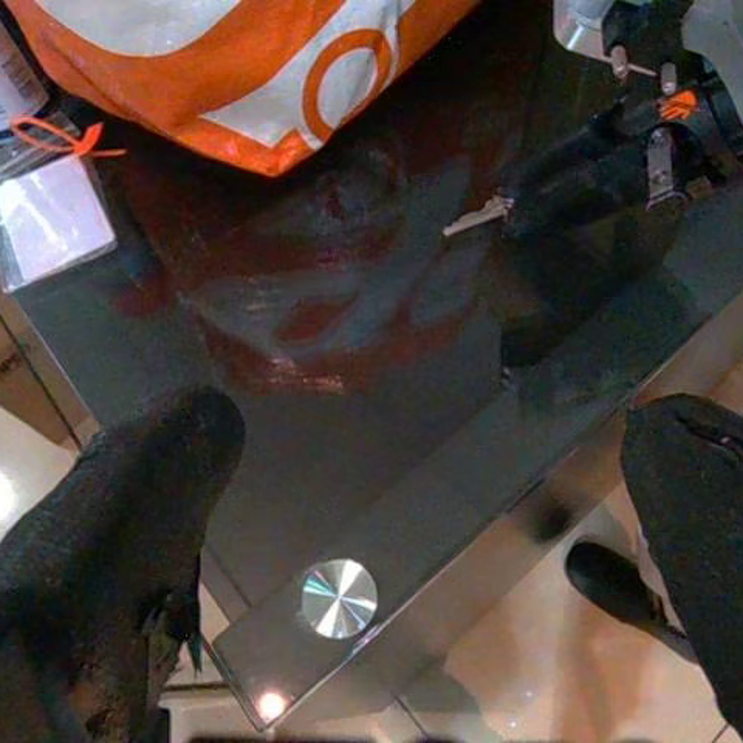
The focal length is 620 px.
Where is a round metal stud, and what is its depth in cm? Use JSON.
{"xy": [338, 598], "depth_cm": 21.6}
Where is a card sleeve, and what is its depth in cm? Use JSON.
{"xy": [48, 225], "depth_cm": 31.4}
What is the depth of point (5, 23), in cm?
34.0
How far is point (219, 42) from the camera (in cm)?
27.1
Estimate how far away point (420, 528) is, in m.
0.226
